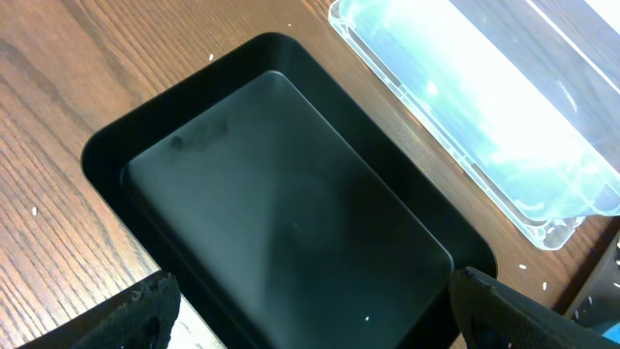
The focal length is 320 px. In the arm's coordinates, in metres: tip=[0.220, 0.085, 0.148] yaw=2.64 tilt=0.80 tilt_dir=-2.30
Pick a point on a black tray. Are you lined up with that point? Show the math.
Black tray: at (272, 199)
Going straight down, the gripper lands at: (265, 280)
Error right in the picture ≈ 0.002 m
Error up in the picture ≈ 0.064 m
Picture right, in the arm's axes = (cos(yaw), sin(yaw)) = (cos(2.64), sin(2.64)) = (-0.877, 0.481)
Picture up, in the arm's axes = (-sin(yaw), cos(yaw)) = (-0.481, -0.877)
Move = error right × picture right + error up × picture up = 0.002 × (-0.877, 0.481) + 0.064 × (-0.481, -0.877) = (-0.033, -0.055) m
New position = tip + move = (0.220, 0.085) + (-0.033, -0.055) = (0.187, 0.030) m
Length of the move = √((-0.033)² + (-0.055)²) = 0.064 m
Lined up (within 0.02 m)? 0.064 ≥ 0.02, so no
